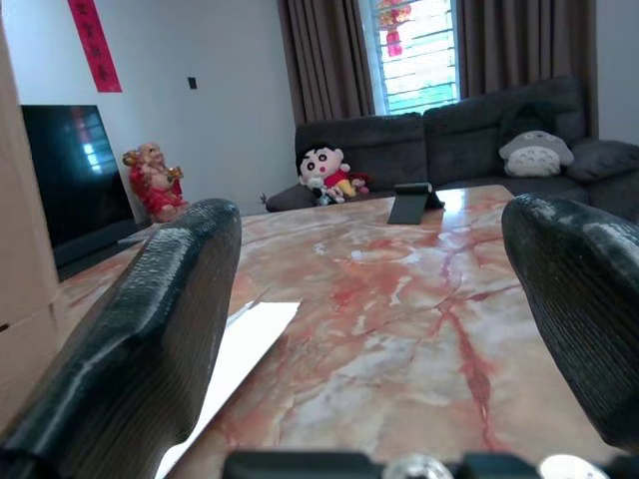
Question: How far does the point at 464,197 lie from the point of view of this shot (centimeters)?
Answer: 81.9 cm

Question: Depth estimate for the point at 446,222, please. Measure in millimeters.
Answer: 682 mm

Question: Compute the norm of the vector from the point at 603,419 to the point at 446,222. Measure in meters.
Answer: 0.638 m

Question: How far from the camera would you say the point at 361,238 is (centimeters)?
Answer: 68.3 cm

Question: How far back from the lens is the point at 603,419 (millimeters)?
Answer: 69 mm

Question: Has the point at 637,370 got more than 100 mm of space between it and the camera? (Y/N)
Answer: N

